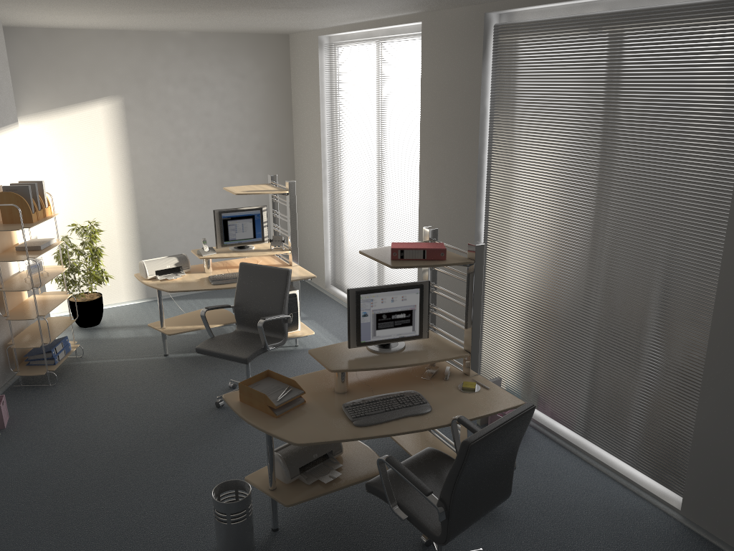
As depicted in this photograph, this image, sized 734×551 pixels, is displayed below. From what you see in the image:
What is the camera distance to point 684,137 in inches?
135

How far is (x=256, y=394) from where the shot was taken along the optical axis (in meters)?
3.52

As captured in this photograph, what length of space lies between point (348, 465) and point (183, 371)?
2438mm

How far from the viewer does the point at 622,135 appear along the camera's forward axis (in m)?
3.77

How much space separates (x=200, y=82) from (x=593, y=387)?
17.5 ft

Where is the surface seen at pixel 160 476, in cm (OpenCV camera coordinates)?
(-136, 132, 418)

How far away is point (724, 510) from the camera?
3481mm

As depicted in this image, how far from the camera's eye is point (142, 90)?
6900 mm

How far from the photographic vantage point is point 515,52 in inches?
175

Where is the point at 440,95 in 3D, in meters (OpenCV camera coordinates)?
(0.59, -1.46, 5.14)

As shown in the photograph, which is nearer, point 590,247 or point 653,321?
point 653,321

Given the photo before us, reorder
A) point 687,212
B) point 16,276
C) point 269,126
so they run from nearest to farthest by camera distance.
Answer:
point 687,212 → point 16,276 → point 269,126

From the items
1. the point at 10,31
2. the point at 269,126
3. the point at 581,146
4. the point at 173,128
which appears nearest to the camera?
the point at 581,146

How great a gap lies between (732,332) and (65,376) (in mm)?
5140

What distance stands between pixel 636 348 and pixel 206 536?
280 centimetres

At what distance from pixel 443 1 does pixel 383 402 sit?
2754 millimetres

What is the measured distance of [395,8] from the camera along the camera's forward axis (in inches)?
191

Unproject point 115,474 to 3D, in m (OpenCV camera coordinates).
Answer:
(-1.66, 1.32, 4.20)

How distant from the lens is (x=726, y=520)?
348cm

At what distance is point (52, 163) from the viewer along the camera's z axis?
21.8 ft

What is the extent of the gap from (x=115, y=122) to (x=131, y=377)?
292 cm

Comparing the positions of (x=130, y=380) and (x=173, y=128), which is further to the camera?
(x=173, y=128)

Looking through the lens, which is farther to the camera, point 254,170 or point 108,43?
point 254,170
